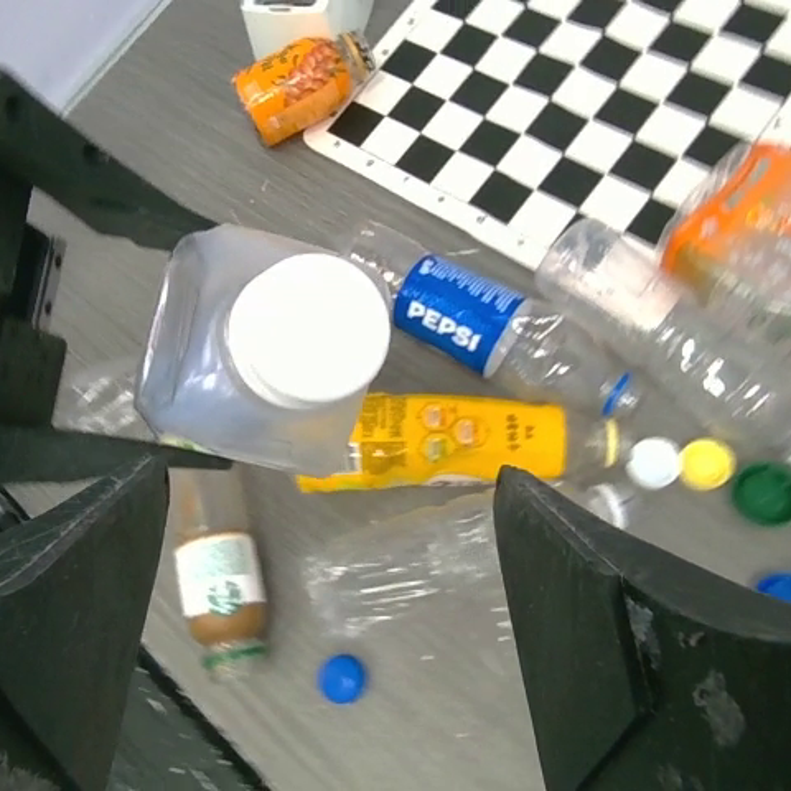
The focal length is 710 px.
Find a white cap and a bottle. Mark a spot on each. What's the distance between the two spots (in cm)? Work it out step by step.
White cap: pixel (308, 313), depth ~ 18.4 cm
Bottle: pixel (488, 325), depth ~ 46.1 cm
Gap across the image ~ 10.7 cm
Depth gap = 46.1 - 18.4 = 27.7 cm
Distance = sqrt(gap across the image**2 + depth gap**2) = sqrt(10.7**2 + 27.7**2) = 29.7 cm
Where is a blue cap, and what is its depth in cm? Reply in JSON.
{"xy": [343, 671], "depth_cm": 45.6}
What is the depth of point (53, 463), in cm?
24.1
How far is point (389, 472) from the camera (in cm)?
45.1
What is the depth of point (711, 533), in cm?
43.8
